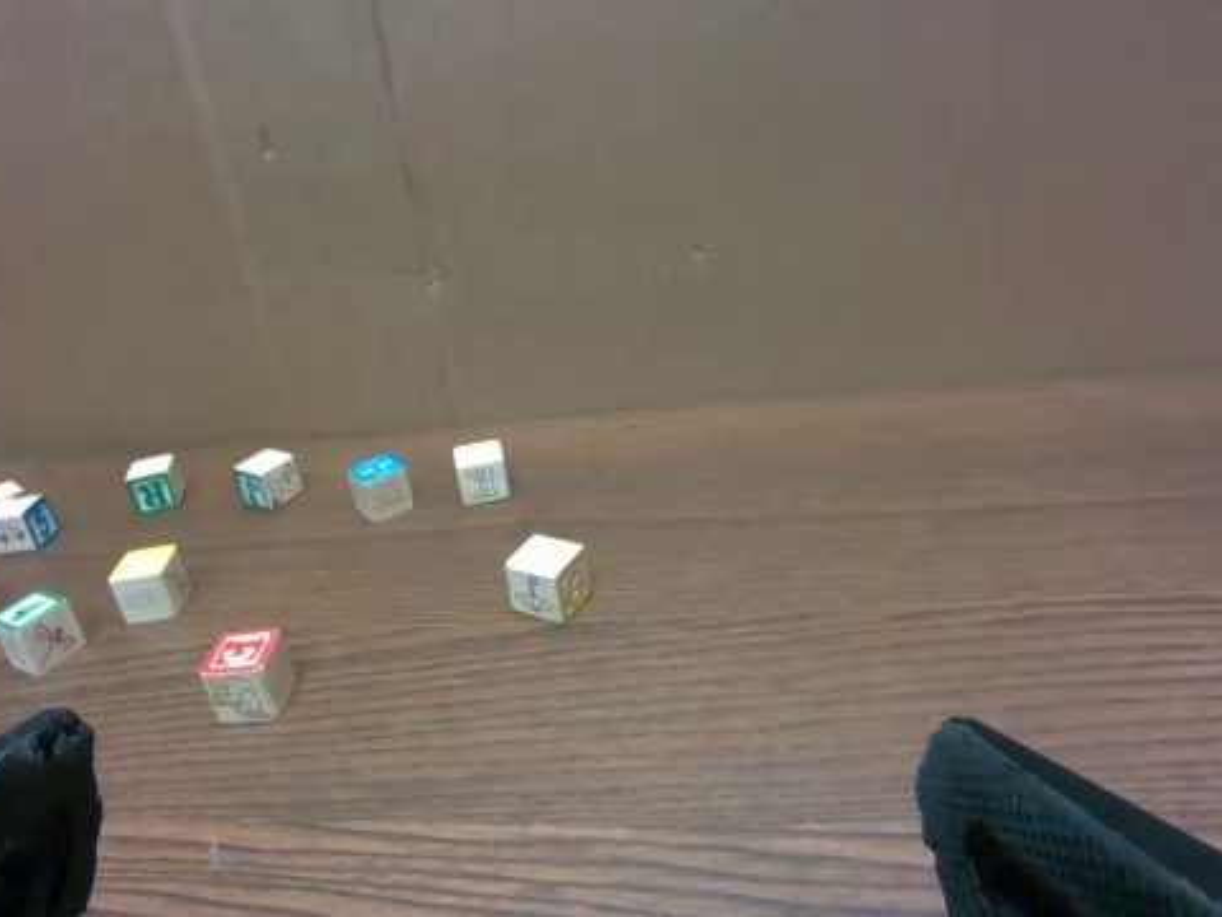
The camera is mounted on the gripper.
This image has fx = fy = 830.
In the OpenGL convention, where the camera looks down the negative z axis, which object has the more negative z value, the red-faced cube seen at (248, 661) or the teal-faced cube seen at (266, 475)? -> the teal-faced cube
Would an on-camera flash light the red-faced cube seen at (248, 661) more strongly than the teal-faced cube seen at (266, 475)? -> yes
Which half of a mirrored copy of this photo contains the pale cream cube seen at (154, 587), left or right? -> right
